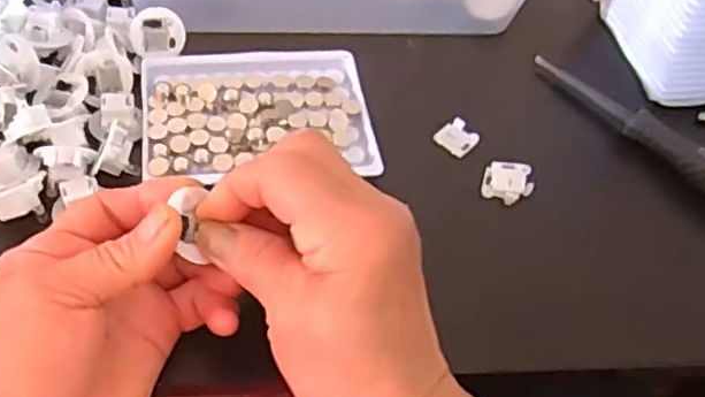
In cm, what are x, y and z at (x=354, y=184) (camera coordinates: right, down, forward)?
(0.0, -0.5, 27.2)

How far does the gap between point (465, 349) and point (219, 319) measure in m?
0.121

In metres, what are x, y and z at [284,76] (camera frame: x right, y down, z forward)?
(-0.041, -0.073, 0.432)

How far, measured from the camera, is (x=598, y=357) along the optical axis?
369mm

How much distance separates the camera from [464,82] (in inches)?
18.57

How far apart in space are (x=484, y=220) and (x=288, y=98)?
0.424 ft

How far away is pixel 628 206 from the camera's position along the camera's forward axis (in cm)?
43.8

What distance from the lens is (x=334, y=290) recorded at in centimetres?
25.4

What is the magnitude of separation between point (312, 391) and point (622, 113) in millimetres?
282

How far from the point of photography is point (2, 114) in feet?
1.188

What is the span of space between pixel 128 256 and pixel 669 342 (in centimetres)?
26.0

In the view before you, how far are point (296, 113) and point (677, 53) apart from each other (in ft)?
0.742

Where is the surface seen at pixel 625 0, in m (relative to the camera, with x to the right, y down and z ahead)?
(0.176, -0.130, 0.501)

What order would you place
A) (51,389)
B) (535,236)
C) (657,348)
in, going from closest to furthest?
(51,389) → (657,348) → (535,236)

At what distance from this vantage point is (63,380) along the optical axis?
0.260m

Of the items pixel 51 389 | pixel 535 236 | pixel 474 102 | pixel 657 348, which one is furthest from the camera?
pixel 474 102

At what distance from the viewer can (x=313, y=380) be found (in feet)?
0.864

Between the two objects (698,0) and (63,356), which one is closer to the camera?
(63,356)

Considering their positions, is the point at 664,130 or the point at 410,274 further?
the point at 664,130

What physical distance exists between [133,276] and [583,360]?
0.707 feet

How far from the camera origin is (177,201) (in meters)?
0.302

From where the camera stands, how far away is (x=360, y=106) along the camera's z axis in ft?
1.402

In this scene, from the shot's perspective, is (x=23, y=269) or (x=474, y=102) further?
(x=474, y=102)
